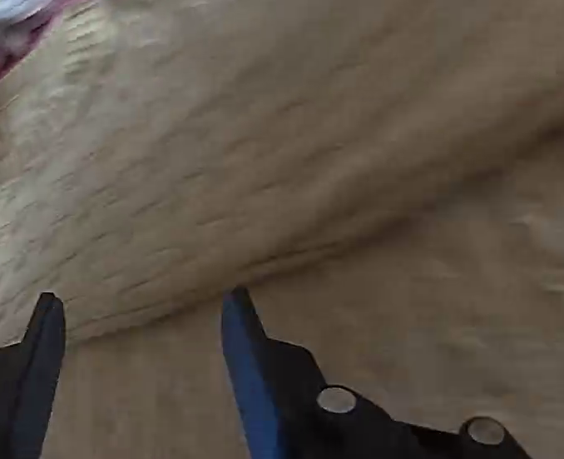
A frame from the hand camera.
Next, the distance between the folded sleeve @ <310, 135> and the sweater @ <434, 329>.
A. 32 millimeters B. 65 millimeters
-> B
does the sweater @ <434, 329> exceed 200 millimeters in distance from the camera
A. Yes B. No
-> B
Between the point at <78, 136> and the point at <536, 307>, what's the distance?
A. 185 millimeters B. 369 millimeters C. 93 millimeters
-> A
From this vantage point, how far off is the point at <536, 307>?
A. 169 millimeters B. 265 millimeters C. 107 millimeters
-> C
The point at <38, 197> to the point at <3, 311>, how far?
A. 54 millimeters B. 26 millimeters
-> A
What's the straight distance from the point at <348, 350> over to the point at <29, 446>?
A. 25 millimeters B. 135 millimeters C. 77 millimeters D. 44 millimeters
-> C
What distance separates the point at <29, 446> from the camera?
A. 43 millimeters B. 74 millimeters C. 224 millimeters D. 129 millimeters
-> B
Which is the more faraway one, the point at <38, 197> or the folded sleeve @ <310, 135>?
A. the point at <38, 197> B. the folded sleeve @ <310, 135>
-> A
